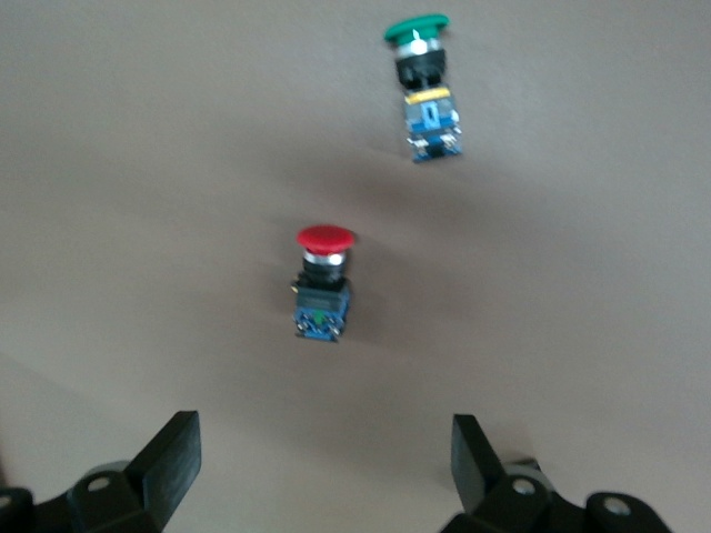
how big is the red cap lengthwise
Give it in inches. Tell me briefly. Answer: 1.5 inches.
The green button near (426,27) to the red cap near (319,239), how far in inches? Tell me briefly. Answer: Just about 5.6 inches.
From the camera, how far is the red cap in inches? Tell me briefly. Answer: The red cap sits about 11.4 inches away.
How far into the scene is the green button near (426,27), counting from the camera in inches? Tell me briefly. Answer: Roughly 9.4 inches from the viewpoint.
